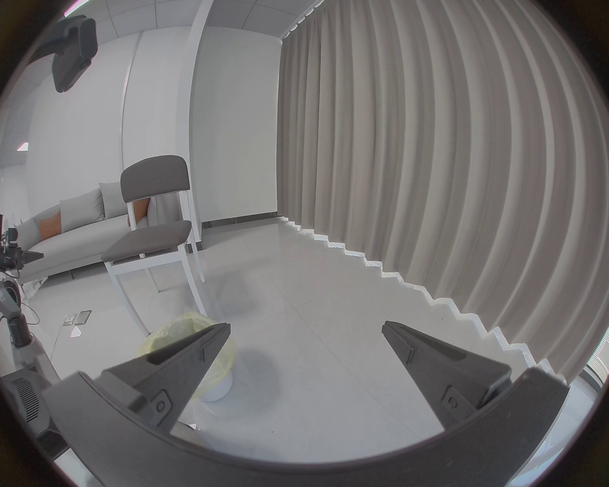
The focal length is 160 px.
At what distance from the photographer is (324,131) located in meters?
1.36

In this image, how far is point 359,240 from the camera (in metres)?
1.35

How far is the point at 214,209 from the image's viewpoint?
2.00 metres

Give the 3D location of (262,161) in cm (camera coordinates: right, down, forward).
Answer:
(-58.8, -115.2, 212.0)

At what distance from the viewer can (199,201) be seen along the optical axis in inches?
73.15

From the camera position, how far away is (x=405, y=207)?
3.004 feet

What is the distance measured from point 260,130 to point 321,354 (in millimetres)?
2512

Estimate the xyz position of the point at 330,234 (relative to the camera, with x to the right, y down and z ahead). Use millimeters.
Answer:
(248, -88, 1566)

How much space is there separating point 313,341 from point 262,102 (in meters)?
2.70

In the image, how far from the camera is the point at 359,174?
1169 millimetres

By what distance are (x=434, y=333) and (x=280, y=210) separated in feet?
7.51

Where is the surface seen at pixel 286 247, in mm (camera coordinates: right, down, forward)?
(-164, 33, 1552)

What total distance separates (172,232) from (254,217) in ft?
5.95

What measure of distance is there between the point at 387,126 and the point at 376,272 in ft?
3.36

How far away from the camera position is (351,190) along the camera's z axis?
1266 millimetres

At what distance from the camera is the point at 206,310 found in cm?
77.2

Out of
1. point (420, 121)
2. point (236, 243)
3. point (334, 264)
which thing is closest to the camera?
point (420, 121)

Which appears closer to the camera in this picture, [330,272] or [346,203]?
[330,272]

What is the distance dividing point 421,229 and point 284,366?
3.233 feet

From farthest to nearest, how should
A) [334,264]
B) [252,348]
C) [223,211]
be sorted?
1. [223,211]
2. [334,264]
3. [252,348]

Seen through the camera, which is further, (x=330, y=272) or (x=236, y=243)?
(x=236, y=243)

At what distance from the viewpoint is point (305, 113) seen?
144.9 centimetres

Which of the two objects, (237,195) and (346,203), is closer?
(346,203)
